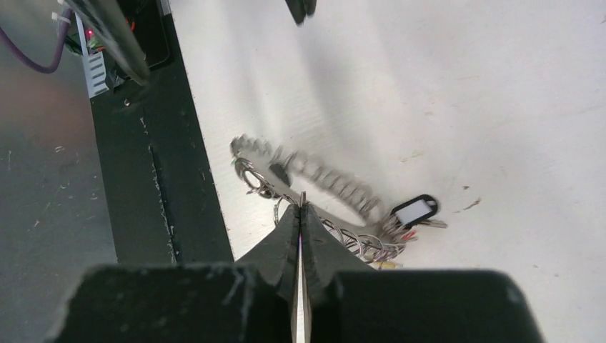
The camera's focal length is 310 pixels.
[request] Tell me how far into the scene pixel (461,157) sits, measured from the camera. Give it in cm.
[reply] 28.2 cm.
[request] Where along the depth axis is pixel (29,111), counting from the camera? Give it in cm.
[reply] 38.2 cm.
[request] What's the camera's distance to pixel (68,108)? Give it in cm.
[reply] 37.2 cm.
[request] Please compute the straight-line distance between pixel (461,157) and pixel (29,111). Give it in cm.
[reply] 50.1 cm.
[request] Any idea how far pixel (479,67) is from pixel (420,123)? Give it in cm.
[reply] 7.8 cm.
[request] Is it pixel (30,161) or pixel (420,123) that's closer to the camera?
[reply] Pixel (420,123).
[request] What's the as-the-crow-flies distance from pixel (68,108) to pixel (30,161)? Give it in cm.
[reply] 7.9 cm.
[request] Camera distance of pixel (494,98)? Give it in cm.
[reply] 28.6 cm.
